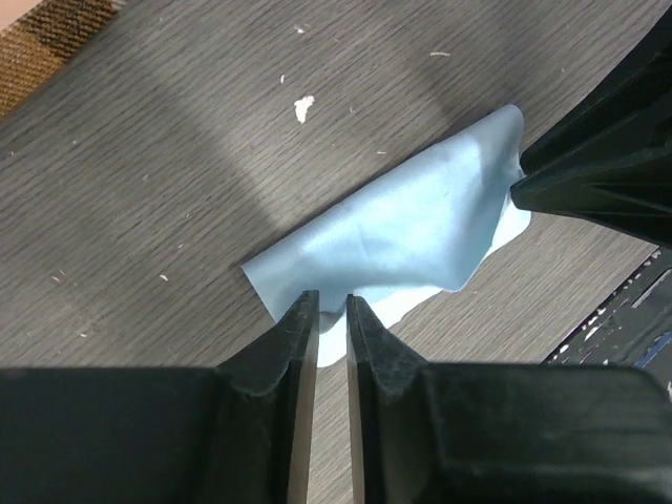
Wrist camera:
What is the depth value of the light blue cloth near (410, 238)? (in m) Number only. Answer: 0.181
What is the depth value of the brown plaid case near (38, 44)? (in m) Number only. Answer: 0.084
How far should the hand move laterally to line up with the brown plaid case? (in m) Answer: left: 0.059
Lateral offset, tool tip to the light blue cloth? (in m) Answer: right: 0.034
